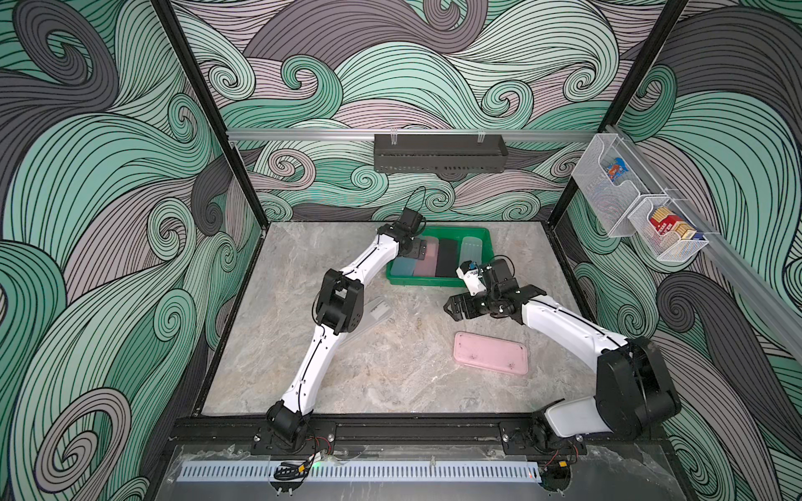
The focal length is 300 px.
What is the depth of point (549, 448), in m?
0.670
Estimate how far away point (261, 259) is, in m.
1.117
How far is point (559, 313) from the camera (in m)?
0.556
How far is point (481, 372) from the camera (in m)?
0.854
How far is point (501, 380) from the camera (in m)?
0.843
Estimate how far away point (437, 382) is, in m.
0.841
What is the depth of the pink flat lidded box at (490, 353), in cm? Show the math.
Physical size ~ 21.4 cm
Edges: (452, 346), (529, 360)
Size in pixels = sqrt((529 - 452)**2 + (360 - 346)**2) = 78 px
Depth = focal length * physical size / size in pixels = 300 * 21.4 / 78 = 82.3 cm
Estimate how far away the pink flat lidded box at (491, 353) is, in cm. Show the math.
Physical size ~ 9.4 cm
Edges: (488, 369), (494, 337)
Size in pixels = sqrt((494 - 488)**2 + (369 - 337)**2) = 33 px
Depth = focal length * physical size / size in pixels = 300 * 9.4 / 33 = 85.5 cm
